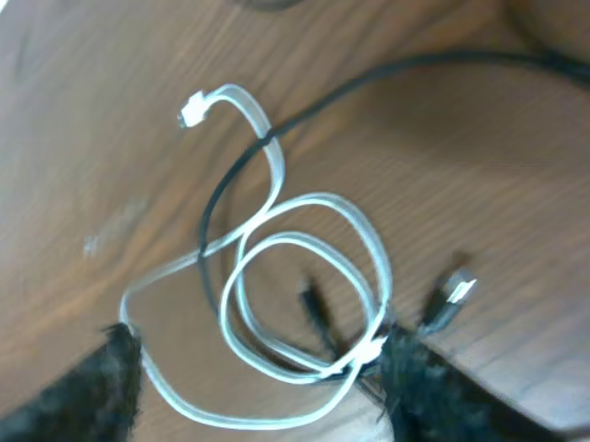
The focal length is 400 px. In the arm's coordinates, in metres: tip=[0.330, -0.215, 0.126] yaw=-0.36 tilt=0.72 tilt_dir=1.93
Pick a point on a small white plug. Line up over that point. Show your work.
Small white plug: at (191, 116)
Where the gripper would land: (380, 305)
Error right in the image ≈ -0.129 m
Error up in the image ≈ 0.126 m
Image right, in the arm's axes = (cos(yaw), sin(yaw)) = (cos(-0.36), sin(-0.36)) = (0.936, -0.352)
Image up, in the arm's axes = (-sin(yaw), cos(yaw)) = (0.352, 0.936)
Move = error right * image right + error up * image up = -0.129 * (0.936, -0.352) + 0.126 * (0.352, 0.936) = (-0.076, 0.163) m
Target = tip + move = (0.330, -0.215) + (-0.076, 0.163) = (0.254, -0.052) m
Distance to move = sqrt((-0.076)^2 + 0.163^2) = 0.180 m
Lined up before the move (within 0.02 m)? 0.180 >= 0.02, so no
